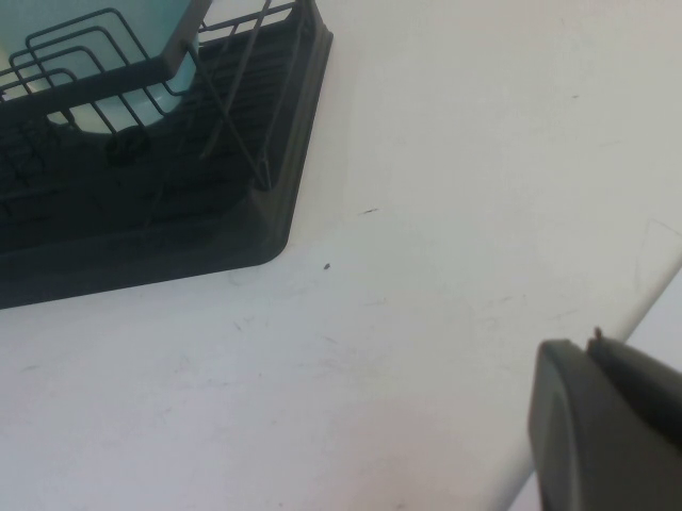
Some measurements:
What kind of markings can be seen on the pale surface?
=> Small dark scuffs and scratches
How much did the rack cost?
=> I can't tell the rack's price from the photo.
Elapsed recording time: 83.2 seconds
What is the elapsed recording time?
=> 83.2 seconds
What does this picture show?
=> A black wire rack with a tray base sits on a white surface, with part of a dark gripper visible in the lower right corner.
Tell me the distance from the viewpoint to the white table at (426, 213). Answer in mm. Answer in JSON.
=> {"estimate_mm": 351}
